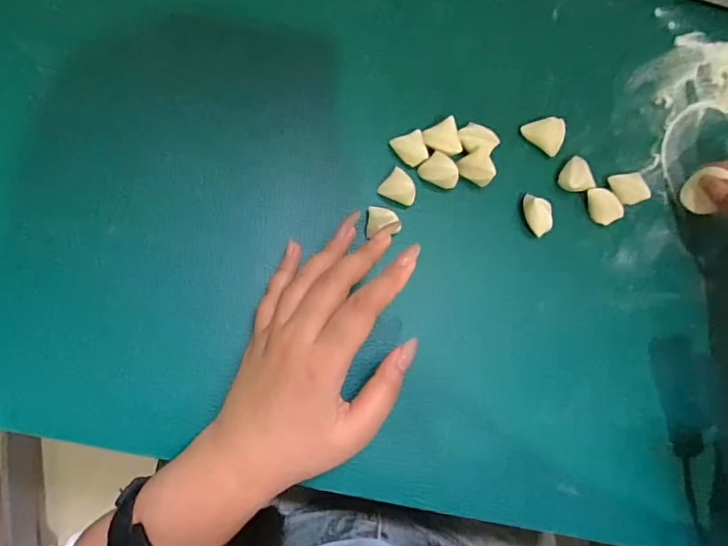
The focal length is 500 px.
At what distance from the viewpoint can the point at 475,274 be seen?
35.4 cm

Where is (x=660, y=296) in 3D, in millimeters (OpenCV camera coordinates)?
(210, 18, 379)

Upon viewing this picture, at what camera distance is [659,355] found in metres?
0.374

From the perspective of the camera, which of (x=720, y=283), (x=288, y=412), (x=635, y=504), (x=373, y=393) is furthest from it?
(x=720, y=283)

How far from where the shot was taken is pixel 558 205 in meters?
0.371

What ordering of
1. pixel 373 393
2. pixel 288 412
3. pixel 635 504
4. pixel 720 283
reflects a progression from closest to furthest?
1. pixel 288 412
2. pixel 373 393
3. pixel 635 504
4. pixel 720 283

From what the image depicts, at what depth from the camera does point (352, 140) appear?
0.354 meters

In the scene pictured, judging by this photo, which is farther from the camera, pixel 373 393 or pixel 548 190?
pixel 548 190

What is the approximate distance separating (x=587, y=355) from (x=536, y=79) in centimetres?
20.4

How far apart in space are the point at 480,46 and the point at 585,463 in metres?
0.305

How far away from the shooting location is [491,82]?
378 mm

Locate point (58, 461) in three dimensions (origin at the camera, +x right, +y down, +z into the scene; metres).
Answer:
(-0.591, 0.365, 0.895)

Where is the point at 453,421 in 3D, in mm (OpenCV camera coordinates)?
(58, 100, 337)

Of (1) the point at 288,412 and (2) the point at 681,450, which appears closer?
(1) the point at 288,412

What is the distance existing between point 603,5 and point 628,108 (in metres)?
0.083

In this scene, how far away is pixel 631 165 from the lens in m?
0.392

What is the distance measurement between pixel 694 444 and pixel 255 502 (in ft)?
1.000

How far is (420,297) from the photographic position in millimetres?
346

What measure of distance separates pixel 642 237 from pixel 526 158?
10.2cm

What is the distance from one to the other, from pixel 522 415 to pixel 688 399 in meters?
0.122

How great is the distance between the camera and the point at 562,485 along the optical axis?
1.125ft

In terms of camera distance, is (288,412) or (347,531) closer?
(288,412)

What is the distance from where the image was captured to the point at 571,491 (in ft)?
1.127
